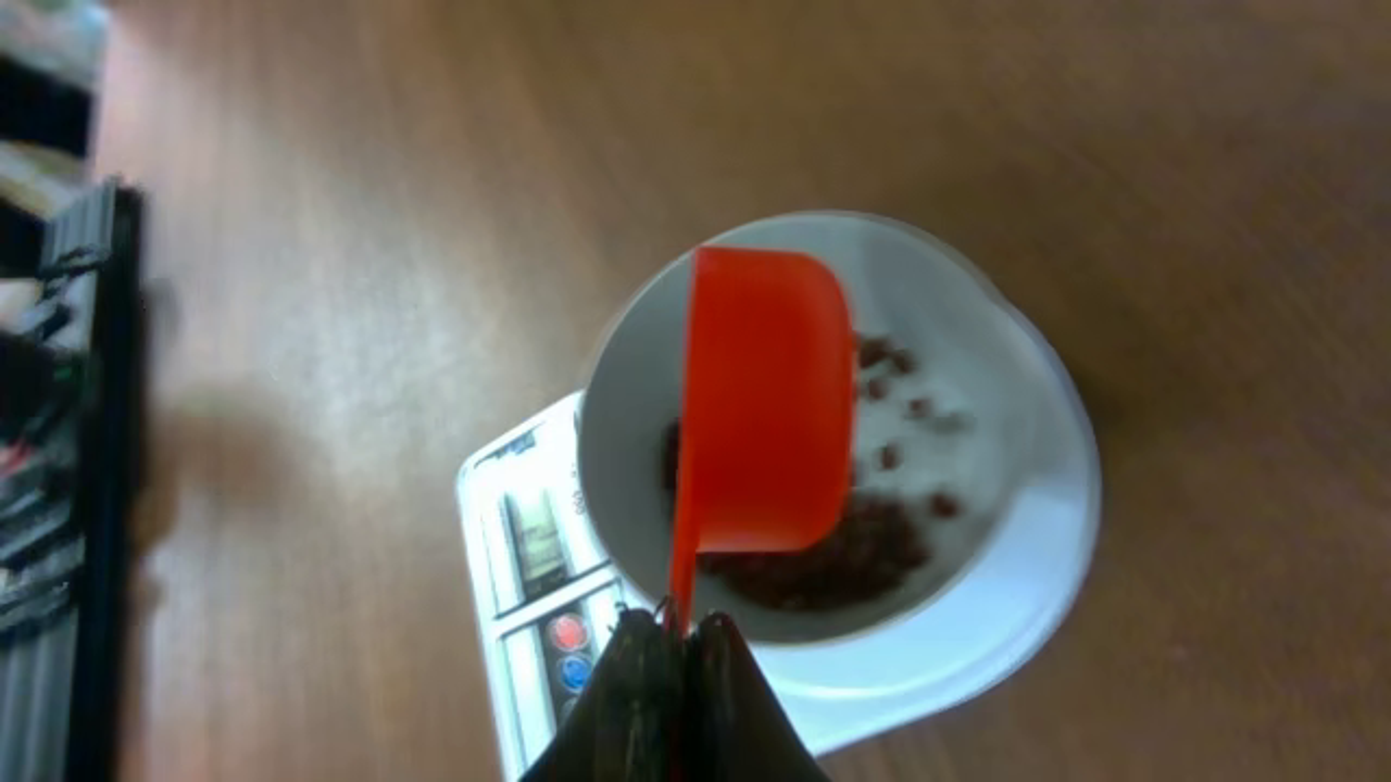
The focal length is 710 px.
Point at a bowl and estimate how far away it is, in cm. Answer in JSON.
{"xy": [924, 303], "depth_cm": 20.3}
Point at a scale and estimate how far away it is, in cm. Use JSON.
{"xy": [866, 683], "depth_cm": 19.6}
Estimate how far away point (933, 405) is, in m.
0.211
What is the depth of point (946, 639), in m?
0.193
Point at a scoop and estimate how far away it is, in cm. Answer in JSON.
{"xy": [770, 337], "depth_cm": 10.5}
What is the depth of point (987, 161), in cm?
28.9
